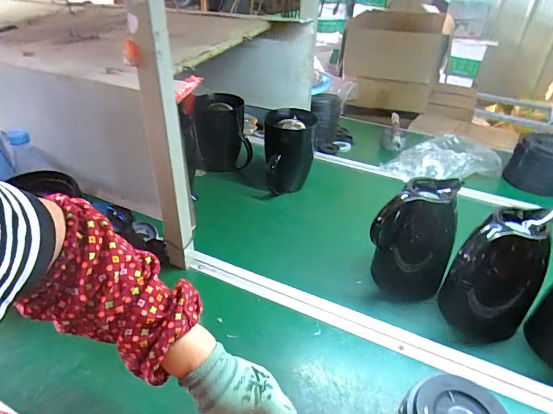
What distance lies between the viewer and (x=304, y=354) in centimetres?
57.7

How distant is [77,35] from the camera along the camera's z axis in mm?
805

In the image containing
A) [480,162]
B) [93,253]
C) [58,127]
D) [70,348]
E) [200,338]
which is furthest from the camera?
[480,162]

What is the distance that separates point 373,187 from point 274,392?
2.296 feet

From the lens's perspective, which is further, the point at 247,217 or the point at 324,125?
the point at 324,125

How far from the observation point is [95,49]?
765 millimetres

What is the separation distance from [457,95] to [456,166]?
1.359 meters

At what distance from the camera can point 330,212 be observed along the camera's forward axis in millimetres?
876

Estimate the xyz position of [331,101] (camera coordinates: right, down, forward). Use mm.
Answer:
(169, -323, 1140)

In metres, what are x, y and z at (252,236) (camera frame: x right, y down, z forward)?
(-0.056, 0.066, 0.851)

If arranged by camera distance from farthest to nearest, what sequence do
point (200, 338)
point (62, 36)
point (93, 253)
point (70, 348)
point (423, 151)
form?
point (423, 151)
point (62, 36)
point (70, 348)
point (200, 338)
point (93, 253)

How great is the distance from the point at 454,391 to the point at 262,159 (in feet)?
2.433

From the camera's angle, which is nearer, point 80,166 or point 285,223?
point 80,166

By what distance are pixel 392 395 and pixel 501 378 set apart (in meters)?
0.171

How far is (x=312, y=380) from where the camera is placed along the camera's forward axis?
53.9 centimetres

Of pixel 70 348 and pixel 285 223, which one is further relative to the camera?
pixel 285 223

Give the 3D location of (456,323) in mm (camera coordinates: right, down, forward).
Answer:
(310, 200, 643)

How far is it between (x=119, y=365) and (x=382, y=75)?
1.484 metres

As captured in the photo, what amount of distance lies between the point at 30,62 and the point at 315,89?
0.814 m

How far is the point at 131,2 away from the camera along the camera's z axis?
1.539 ft

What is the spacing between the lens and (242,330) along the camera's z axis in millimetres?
610

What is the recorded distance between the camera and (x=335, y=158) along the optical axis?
1.111 metres

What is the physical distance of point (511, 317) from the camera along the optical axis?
0.613 metres
